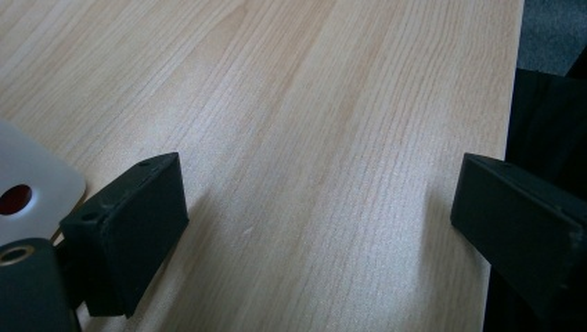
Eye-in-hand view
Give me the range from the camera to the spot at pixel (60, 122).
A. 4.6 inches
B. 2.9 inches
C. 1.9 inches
A
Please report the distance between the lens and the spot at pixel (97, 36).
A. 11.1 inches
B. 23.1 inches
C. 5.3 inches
C
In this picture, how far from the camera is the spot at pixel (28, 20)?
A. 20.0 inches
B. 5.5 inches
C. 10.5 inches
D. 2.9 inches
B
